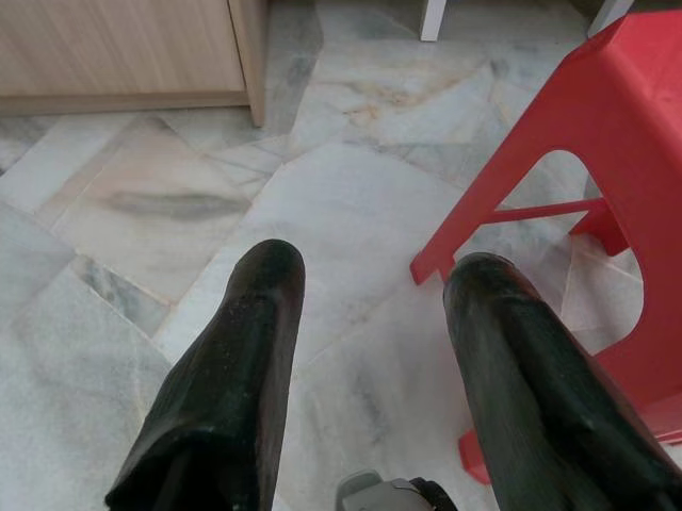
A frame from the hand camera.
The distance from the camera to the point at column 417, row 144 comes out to 85.0 cm.
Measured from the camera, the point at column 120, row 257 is 71.8 cm away.
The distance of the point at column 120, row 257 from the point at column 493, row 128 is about 74.7 cm.
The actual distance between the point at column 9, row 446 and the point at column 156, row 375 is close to 20.3 cm.
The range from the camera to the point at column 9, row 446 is 58.6 cm.
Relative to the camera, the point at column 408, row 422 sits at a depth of 60.8 cm.
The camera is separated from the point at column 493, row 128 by 87.8 cm.
